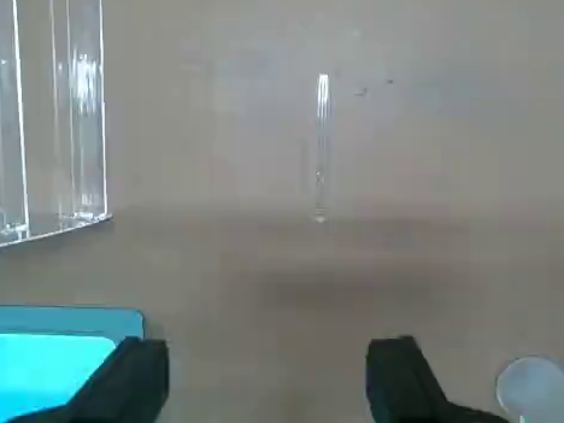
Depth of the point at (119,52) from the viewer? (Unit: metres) 0.550m.
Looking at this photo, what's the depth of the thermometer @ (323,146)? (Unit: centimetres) 55.1cm.
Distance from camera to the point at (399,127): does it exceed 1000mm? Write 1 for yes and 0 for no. 0
